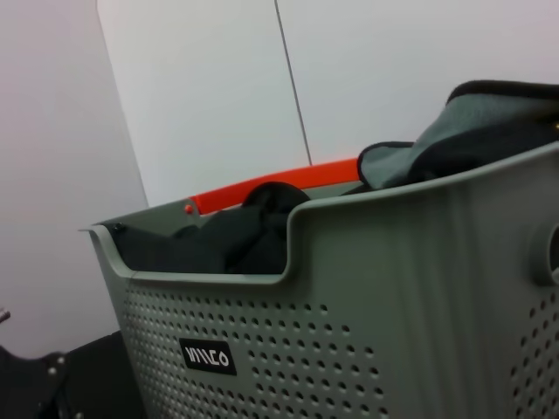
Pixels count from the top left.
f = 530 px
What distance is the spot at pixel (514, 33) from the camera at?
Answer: 41.4 centimetres
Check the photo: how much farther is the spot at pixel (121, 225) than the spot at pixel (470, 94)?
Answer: 5.7 centimetres
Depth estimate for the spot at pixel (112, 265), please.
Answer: 38.8 centimetres
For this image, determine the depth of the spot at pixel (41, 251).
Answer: 74.9 centimetres
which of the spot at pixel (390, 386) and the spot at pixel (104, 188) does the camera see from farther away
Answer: the spot at pixel (104, 188)
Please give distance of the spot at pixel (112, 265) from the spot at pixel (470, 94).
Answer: 27.6 centimetres
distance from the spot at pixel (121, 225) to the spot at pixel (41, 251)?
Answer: 40.7 centimetres
